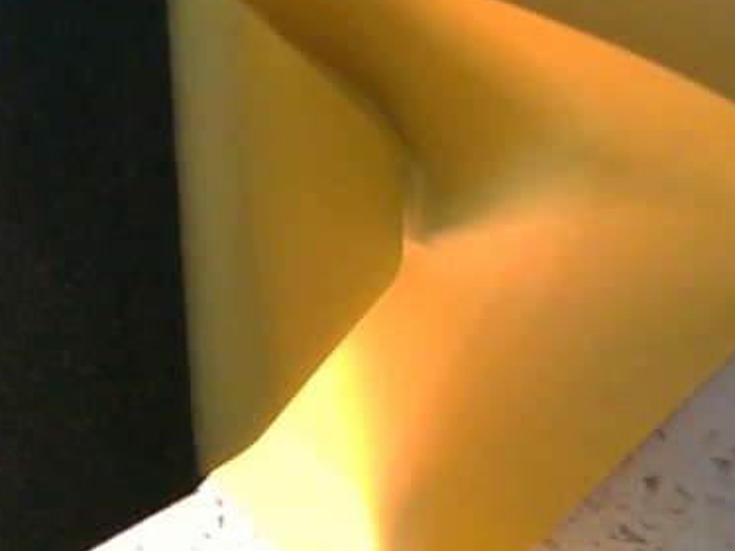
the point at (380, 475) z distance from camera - 10.2 centimetres.
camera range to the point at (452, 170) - 8.6 centimetres.
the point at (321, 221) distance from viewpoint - 6.6 centimetres.
